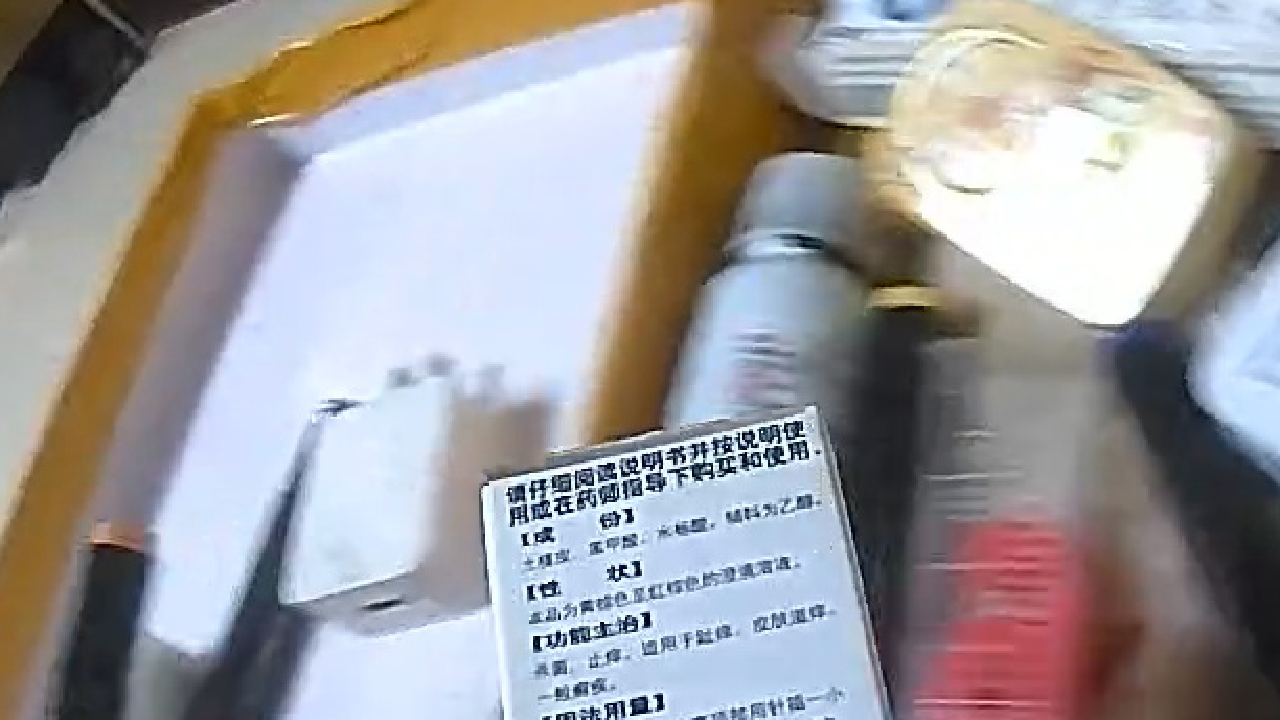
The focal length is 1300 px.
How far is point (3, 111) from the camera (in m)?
2.38
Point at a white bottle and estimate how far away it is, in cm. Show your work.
Position in the image: (774, 321)
Opposite edges: (709, 281), (862, 315)
Span in pixels = √((862 − 709)² + (315 − 281)²) = 157 px
True span ≈ 2.9 cm
Distance from the camera = focal length × true span / span in pixels = 1300 × 2.9 / 157 = 24.0 cm
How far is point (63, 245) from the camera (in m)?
2.08
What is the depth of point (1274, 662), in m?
0.17
